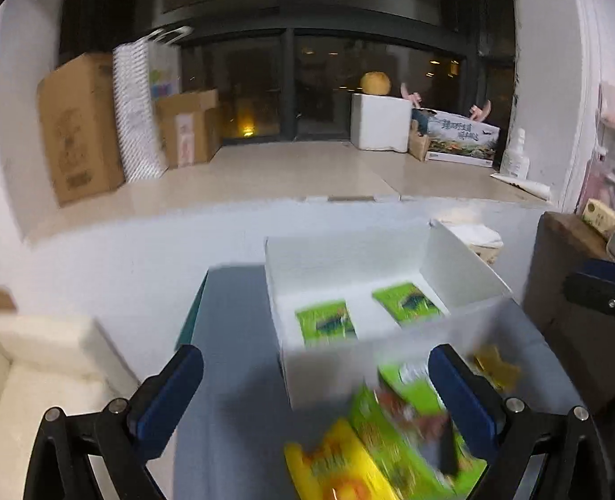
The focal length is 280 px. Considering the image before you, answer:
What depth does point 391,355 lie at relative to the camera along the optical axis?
256 millimetres

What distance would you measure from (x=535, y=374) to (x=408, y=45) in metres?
1.07

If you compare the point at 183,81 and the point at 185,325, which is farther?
the point at 183,81

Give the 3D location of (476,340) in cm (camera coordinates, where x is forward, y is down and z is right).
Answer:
(29.9, 11.7, 22.4)

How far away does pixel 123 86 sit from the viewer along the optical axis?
48.8 centimetres

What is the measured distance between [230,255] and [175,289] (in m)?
0.15

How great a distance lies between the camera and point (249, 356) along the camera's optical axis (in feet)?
1.15

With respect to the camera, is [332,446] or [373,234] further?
[373,234]

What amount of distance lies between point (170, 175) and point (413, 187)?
596mm

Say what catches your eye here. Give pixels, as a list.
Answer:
- brown cabinet [590,315]

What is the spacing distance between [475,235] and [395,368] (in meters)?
0.32

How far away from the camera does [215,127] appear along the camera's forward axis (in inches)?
30.73

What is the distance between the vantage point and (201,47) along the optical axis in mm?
705

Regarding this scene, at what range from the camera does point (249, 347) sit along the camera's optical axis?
361 millimetres

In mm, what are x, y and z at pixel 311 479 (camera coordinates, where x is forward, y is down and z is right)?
(197, 221, 1)

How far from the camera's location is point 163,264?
1.641 ft

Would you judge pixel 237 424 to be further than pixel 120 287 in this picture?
No

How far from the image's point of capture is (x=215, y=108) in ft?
2.48
